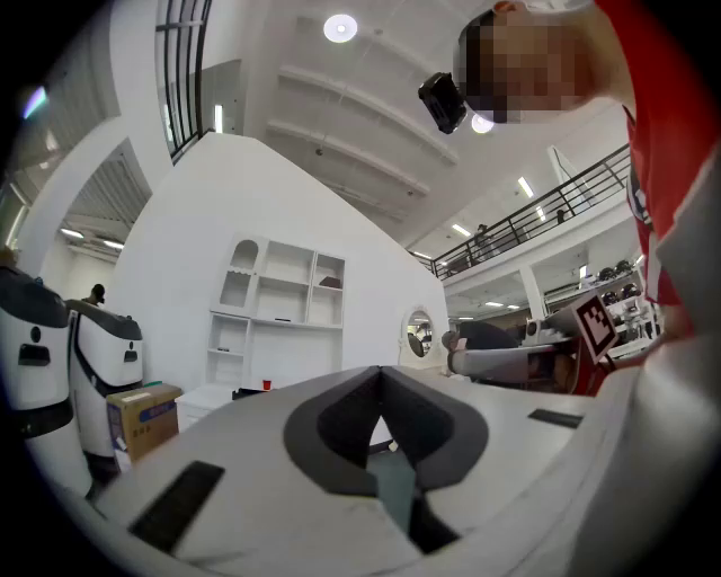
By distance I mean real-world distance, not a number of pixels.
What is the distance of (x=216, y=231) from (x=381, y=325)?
180.0 centimetres

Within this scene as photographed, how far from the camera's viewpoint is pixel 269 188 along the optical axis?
5.178 ft

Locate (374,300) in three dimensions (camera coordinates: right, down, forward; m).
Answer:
(0.097, 0.142, 1.754)

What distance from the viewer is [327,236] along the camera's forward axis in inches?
68.60

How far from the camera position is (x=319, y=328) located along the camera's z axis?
1342 millimetres

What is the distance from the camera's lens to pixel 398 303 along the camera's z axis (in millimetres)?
1896

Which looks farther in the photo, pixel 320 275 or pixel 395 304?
pixel 395 304

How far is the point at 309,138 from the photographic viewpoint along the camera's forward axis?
2989 mm

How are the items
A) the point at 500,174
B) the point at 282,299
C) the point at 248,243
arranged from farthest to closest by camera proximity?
the point at 500,174
the point at 282,299
the point at 248,243

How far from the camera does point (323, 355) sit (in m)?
1.369

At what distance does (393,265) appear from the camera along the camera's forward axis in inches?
81.17

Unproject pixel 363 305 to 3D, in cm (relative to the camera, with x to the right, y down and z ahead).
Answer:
(-1.9, 19.2, 167.3)

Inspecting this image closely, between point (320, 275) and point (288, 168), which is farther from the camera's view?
point (288, 168)

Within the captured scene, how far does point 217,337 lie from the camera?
970 mm

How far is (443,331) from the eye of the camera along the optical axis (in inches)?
82.09

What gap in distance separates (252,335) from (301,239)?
3.212ft

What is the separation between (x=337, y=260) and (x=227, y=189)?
1.424 meters

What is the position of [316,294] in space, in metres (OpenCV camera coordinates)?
(-0.442, 0.072, 1.490)

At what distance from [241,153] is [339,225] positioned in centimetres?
161.8

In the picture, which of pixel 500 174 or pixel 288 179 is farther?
pixel 500 174

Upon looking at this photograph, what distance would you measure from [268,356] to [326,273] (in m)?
0.854

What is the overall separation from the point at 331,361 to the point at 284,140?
4.608 metres

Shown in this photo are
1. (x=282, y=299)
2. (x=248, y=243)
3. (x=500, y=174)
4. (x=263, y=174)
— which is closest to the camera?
(x=248, y=243)
